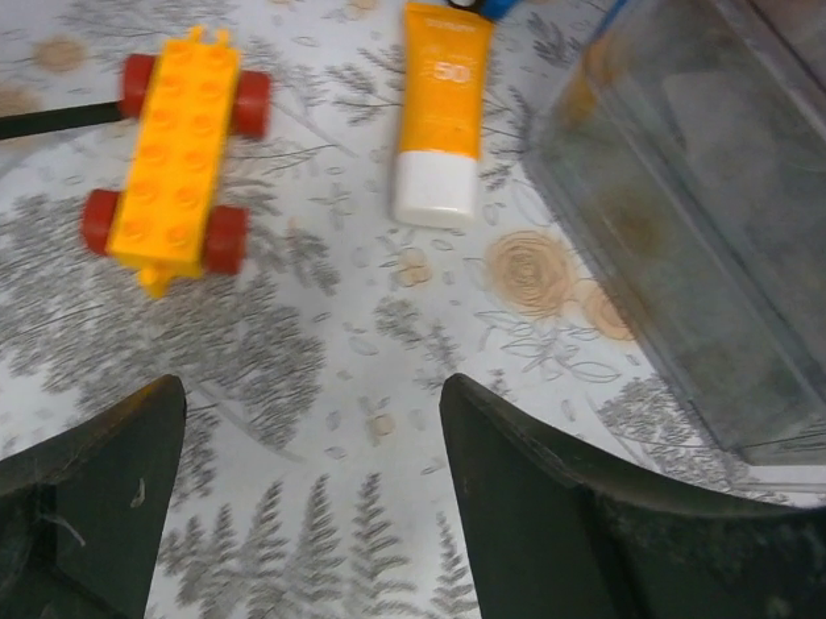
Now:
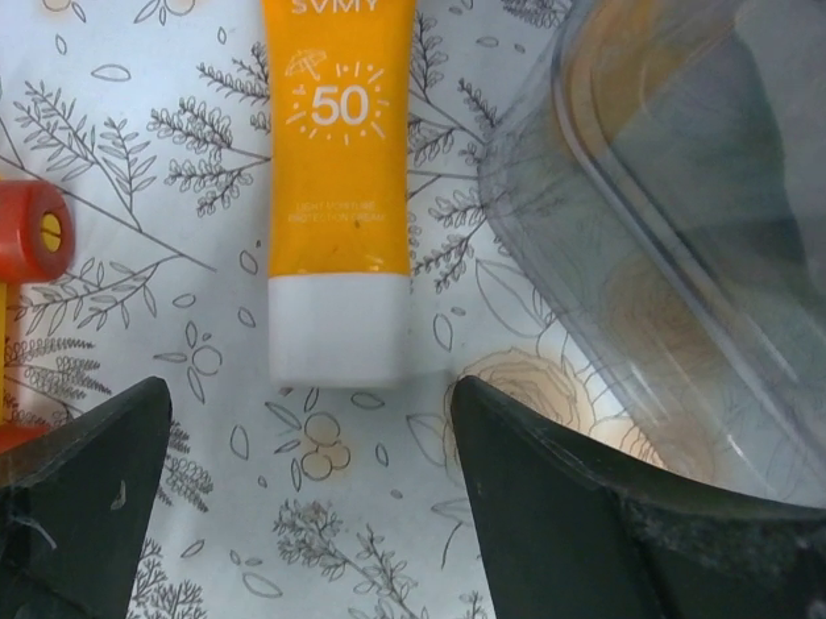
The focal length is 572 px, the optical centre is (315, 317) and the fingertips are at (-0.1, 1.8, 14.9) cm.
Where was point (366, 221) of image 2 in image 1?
[463, 129]
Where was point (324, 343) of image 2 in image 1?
[433, 189]
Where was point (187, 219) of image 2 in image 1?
[342, 126]
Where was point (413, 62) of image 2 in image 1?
[484, 71]
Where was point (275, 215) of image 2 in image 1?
[407, 122]
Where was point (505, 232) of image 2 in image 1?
[532, 167]
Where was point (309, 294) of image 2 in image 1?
[427, 161]
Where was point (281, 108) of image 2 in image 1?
[416, 69]
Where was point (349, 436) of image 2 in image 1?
[429, 264]
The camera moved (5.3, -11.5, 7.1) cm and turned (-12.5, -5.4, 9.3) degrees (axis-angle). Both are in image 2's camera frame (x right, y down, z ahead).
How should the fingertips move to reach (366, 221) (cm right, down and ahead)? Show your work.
Same point in image 1: (463, 129)
Lens distortion: small
Corrected for the turn = (463, 129) rotated by (12.5, 5.4, -9.3) degrees = (494, -61)
Shift in y = -61 - 221 = -282 px
Pixels from centre = -61 - 317 = -378 px
Depth = (focal length · move down - pixels from centre · move ahead) / shift = (572 · (-11.5) - (-378) · 7.1) / (-282) = (-6578 - (-2683.8)) / (-282) = -3894.2 / (-282) = 13.8 cm
Right of the camera = (x - centre x) · depth / focal length = (366 - 315) · 13.8 / 572 = 1.2 cm
Down from the camera = (y - centre y) · depth / focal length = (221 - 317) · 13.8 / 572 = -2.3 cm
Offset = (right, down, depth) - fingertips = (1.2, -2.3, 13.8) - (-0.1, 1.8, 14.9) = (1.3, -4.1, -1.1) cm
Between the fingers? no
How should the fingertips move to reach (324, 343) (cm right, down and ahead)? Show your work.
Same point in image 1: (433, 189)
Lens distortion: small
Corrected for the turn = (433, 189) rotated by (12.5, 5.4, -9.3) degrees = (467, 20)
Shift in y = 20 - 343 = -323 px
Pixels from centre = 20 - 317 = -297 px
Depth = (focal length · move down - pixels from centre · move ahead) / shift = (572 · (-11.5) - (-297) · 7.1) / (-323) = (-6578 - (-2108.7)) / (-323) = -4469.3 / (-323) = 13.8 cm
Right of the camera = (x - centre x) · depth / focal length = (324 - 315) · 13.8 / 572 = 0.2 cm
Down from the camera = (y - centre y) · depth / focal length = (343 - 317) · 13.8 / 572 = 0.6 cm
Offset = (right, down, depth) - fingertips = (0.2, 0.6, 13.8) - (-0.1, 1.8, 14.9) = (0.3, -1.2, -1.1) cm
Between the fingers? maybe
